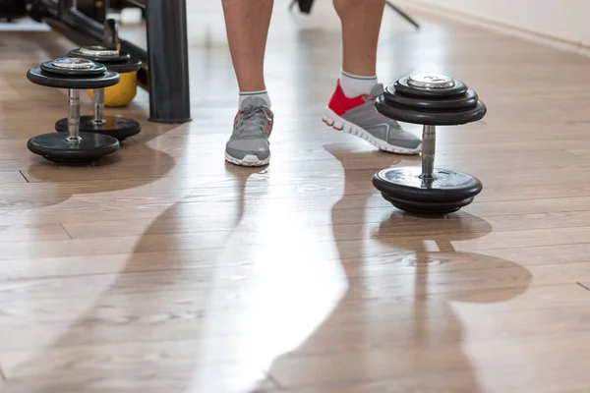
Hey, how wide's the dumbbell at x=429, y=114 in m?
Approximately 0.2 m.
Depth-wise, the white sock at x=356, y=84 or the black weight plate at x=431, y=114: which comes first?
The black weight plate.
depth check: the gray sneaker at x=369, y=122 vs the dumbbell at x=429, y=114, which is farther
The gray sneaker.
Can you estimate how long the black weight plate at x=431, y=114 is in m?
Approximately 0.2 m.
